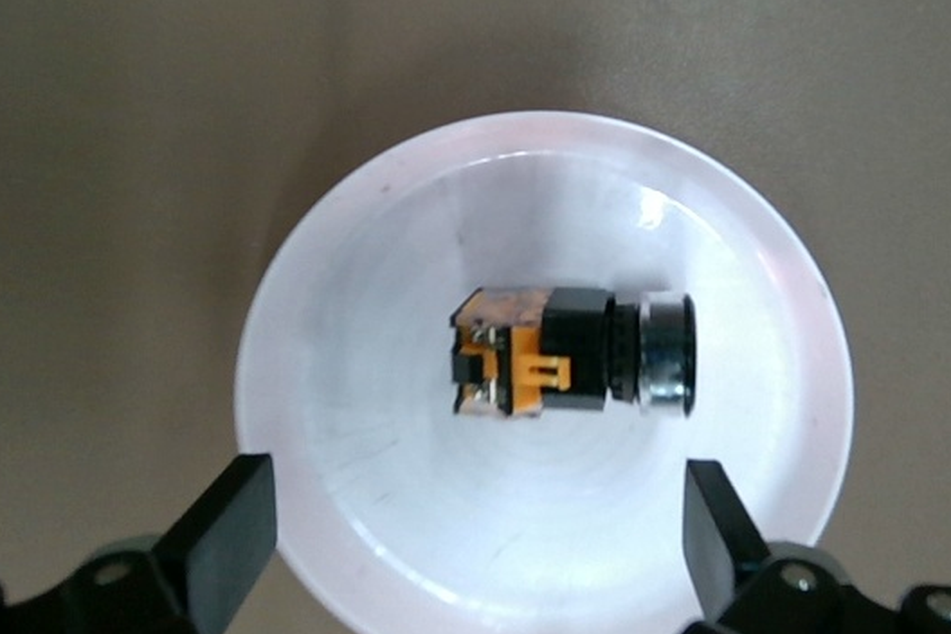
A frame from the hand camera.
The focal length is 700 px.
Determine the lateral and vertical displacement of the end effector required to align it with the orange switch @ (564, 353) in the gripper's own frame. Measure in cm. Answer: right by 2.0, up by 2.2
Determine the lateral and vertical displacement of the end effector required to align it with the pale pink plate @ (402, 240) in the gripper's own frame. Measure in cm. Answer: left by 2.9, up by 4.8
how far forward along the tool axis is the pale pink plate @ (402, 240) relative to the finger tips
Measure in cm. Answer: 5.9
